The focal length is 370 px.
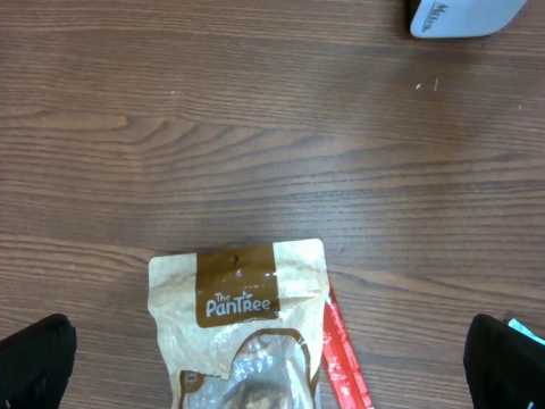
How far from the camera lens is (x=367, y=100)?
0.350 metres

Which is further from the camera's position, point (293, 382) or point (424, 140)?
point (424, 140)

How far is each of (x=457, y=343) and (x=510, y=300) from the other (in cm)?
6.2

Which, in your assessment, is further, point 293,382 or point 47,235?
point 47,235

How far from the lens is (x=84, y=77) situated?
35.4 cm

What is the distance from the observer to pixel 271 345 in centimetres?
30.6

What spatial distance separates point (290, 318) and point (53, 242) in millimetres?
229

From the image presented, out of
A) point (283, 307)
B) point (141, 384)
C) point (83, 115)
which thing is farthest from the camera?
point (83, 115)

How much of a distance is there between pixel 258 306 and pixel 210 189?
114mm

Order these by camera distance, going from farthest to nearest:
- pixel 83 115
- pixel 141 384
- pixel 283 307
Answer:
pixel 83 115 → pixel 141 384 → pixel 283 307

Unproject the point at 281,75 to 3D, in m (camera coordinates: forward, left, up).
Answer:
(0.353, -0.008, 0.123)

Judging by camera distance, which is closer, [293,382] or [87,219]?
[293,382]

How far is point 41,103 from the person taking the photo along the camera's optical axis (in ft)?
1.153

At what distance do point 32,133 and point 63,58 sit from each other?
8.0cm

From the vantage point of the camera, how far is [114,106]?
351mm

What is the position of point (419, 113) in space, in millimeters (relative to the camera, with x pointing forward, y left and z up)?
(348, -138, 86)

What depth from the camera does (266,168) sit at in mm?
343

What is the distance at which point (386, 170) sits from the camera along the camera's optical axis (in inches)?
13.48

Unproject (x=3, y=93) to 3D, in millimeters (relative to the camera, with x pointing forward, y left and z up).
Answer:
(353, 263, 109)

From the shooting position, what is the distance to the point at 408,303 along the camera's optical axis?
0.330 m

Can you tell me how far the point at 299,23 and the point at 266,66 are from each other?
2.15 inches

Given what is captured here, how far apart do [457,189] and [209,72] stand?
257 mm

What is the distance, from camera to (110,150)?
1.135ft
